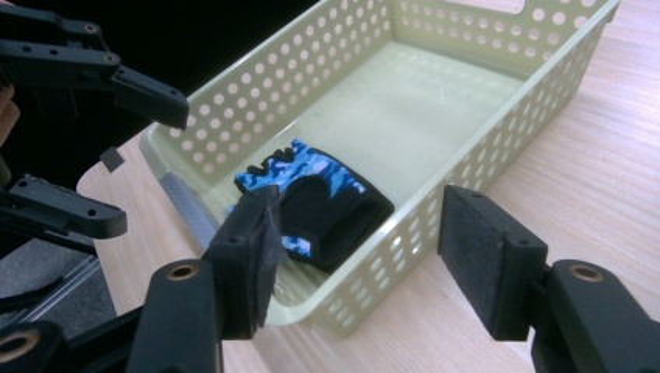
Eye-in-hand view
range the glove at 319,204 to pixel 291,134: 11.6cm
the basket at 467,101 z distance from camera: 29.5cm
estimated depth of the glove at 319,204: 24.8cm
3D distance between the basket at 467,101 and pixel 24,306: 152.8cm
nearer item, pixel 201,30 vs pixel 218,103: pixel 218,103
